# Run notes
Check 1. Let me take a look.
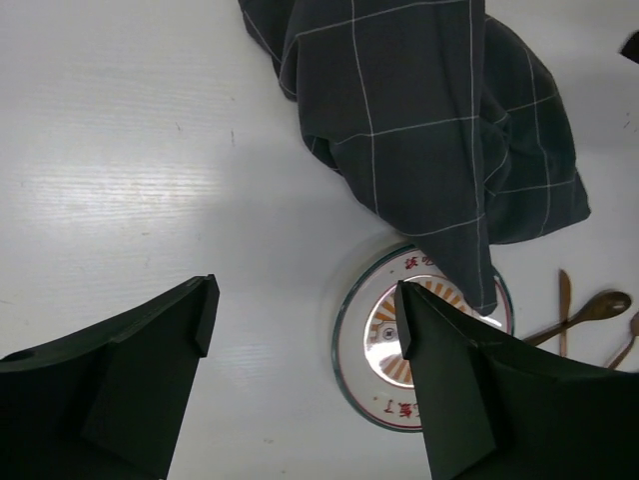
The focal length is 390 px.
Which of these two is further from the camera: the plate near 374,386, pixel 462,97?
the plate near 374,386
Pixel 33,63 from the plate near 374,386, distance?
41.9 cm
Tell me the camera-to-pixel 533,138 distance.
37.7 cm
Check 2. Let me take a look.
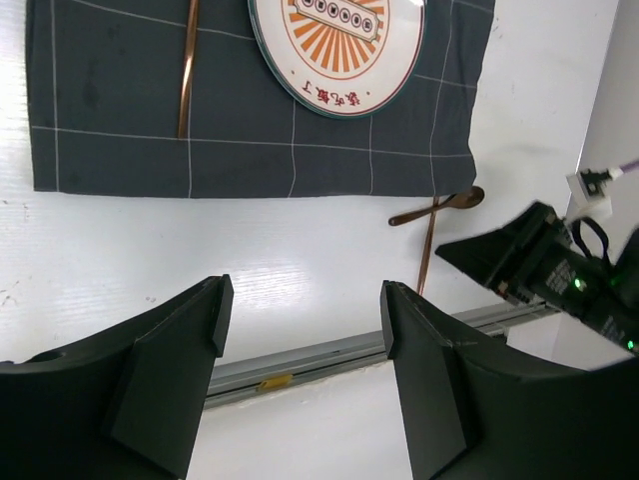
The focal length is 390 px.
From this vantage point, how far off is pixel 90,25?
27.7 cm
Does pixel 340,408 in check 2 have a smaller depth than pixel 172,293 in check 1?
no
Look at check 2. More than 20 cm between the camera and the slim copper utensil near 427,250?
yes
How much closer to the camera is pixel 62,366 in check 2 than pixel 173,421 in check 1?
5.0 cm
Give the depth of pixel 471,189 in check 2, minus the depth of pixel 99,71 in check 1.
21.7 cm
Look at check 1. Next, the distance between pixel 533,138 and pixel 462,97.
11.2 cm
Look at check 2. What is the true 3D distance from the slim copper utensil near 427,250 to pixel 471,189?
10.2 cm
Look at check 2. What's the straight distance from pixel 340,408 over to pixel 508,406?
50.1 cm
